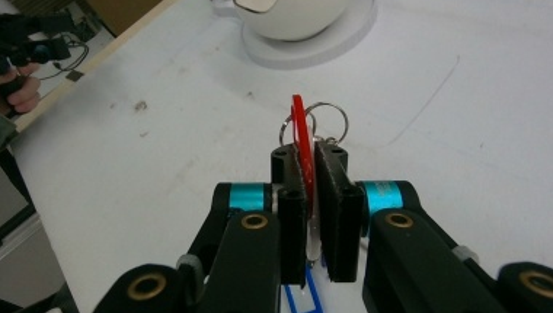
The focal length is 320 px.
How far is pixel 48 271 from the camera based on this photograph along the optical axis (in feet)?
3.736

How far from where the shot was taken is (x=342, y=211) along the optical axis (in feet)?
0.261

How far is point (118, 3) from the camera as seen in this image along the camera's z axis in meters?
1.622

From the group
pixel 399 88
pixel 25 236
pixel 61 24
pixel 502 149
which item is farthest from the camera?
pixel 25 236

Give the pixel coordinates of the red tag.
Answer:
(301,133)

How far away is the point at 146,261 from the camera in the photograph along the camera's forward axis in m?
0.275

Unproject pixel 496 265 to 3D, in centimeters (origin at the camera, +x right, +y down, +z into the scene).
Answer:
(13.6, 6.8, 19.5)

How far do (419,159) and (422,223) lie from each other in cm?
19.8

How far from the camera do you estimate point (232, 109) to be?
34.9 centimetres

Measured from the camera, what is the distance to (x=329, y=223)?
0.284ft

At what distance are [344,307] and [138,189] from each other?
0.756ft

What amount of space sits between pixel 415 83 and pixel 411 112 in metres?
0.035

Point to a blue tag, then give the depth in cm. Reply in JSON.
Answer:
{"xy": [303, 304], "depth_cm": 21.6}

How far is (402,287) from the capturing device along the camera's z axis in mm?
57

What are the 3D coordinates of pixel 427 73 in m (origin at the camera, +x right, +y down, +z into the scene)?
(0.139, -0.077, 0.293)

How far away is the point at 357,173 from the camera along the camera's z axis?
0.849 ft

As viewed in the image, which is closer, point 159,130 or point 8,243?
point 159,130

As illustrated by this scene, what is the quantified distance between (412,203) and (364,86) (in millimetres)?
244

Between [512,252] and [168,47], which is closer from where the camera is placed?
[512,252]

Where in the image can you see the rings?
[325,118]
